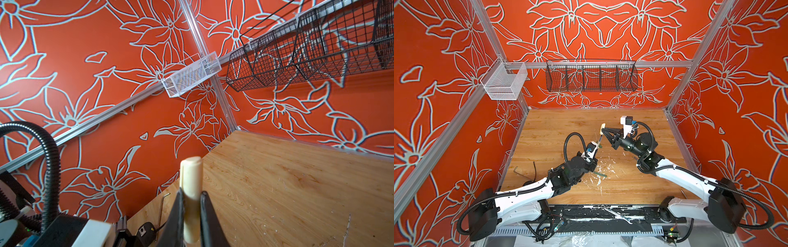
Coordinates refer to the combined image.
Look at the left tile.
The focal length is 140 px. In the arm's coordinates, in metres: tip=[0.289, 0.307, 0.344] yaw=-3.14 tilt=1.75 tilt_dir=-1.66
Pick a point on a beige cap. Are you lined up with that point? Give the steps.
Beige cap: pixel (190, 173)
Going straight down, the gripper lands at: (190, 198)
Offset right in the picture ≈ 0.010 m
Offset up in the picture ≈ -0.005 m (as if seen from straight overhead; perspective puts the point's pixel above the landing spot)
Picture right, in the arm's axes = (cos(yaw), sin(yaw)) = (cos(-3.14), sin(-3.14)) = (-1.000, -0.002)
Picture up, in the arm's axes = (-sin(yaw), cos(yaw)) = (0.002, -1.000)
Move = offset right · picture right + offset up · picture up = 0.010 · (-1.000, -0.002) + (-0.005) · (0.002, -1.000) = (-0.010, 0.005) m
Target = tip + move = (0.289, 0.307) + (-0.010, 0.005) = (0.279, 0.312) m
Distance to move = √((-0.010)² + 0.005²) = 0.011 m
Lined up (within 0.02 m)? 0.011 < 0.02, so yes
